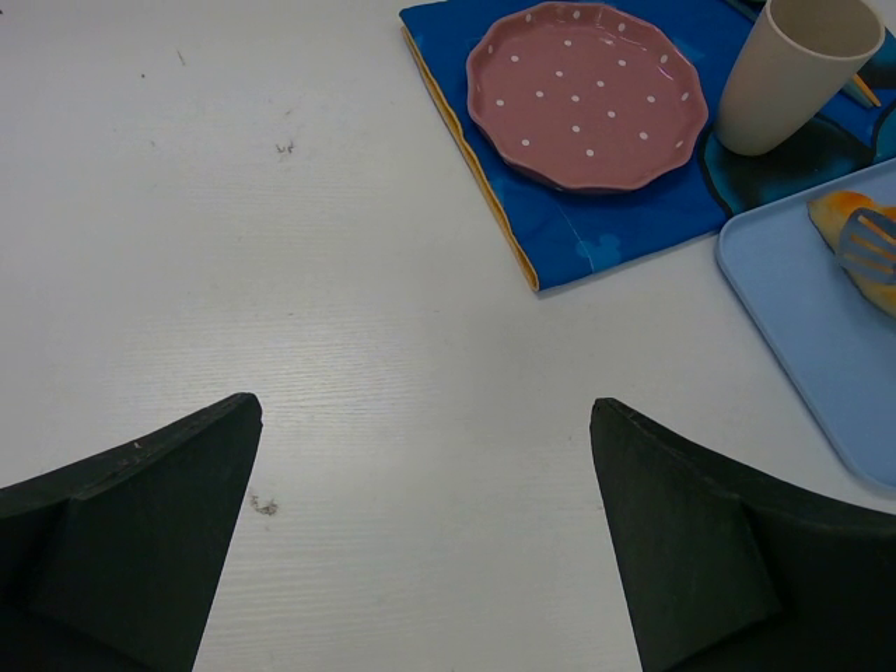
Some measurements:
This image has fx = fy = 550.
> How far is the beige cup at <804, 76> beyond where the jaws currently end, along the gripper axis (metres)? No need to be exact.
0.29 m.
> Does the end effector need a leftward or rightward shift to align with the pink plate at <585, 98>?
Right, judging by the image.
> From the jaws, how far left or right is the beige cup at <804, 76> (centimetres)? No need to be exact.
25 cm right, roughly.
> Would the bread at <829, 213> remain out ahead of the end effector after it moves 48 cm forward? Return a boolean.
false
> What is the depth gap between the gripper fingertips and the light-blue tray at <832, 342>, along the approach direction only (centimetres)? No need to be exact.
17 cm more.
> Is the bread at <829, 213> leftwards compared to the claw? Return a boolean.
false
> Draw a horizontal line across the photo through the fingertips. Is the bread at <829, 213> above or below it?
The bread at <829, 213> appears above the fingertips in the photo.
